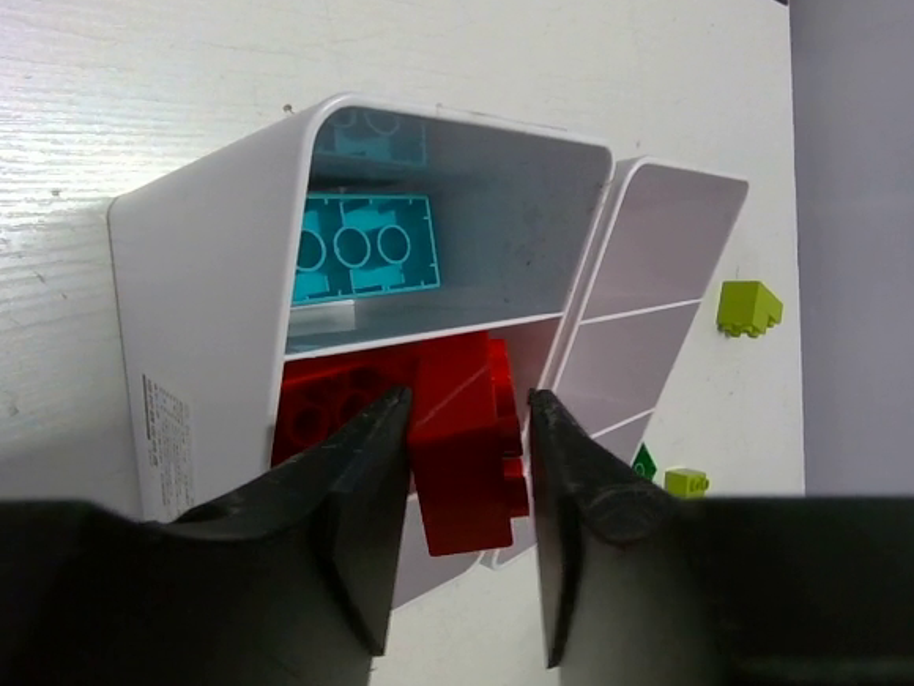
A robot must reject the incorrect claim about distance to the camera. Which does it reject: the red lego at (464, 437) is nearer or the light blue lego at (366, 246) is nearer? the light blue lego is nearer
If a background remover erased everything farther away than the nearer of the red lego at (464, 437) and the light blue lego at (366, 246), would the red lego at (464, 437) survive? yes
